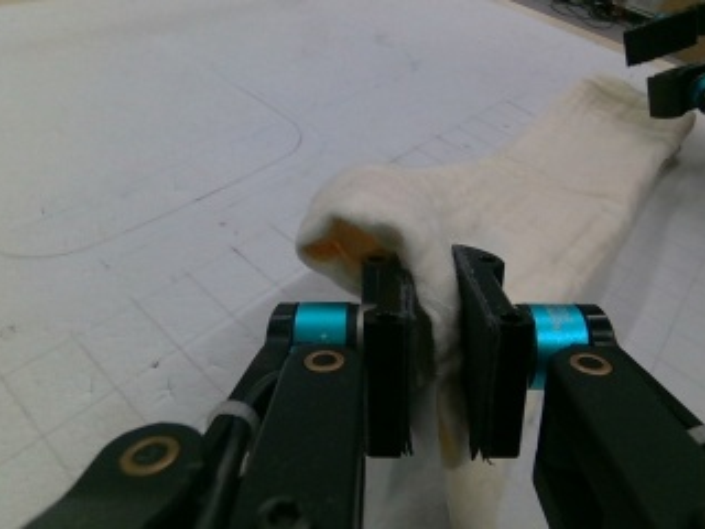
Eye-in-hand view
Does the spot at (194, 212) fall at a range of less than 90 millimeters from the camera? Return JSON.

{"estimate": false}

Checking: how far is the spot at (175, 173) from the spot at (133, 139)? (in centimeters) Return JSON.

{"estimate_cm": 3.3}

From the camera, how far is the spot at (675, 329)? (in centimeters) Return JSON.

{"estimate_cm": 18.2}

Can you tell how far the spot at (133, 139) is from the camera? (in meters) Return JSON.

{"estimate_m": 0.225}

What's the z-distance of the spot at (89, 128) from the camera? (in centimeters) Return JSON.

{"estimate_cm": 22.7}

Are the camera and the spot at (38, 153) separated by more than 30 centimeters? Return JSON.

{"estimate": false}

